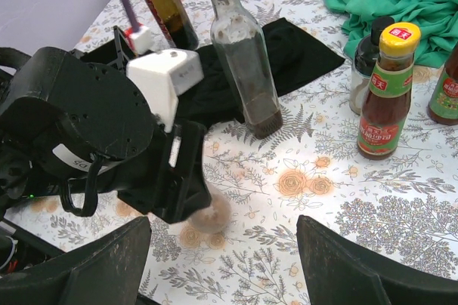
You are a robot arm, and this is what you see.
Operator: What's the distance from the claw tips to the red-labelled bottle located at 447,105 (centimeters)?
Robot: Roughly 39.1 cm.
Operator: Compute the distance from the fingertips to the yellow lid located at 400,38. Answer in centimeters.
Robot: I'd put it at 25.1 cm.
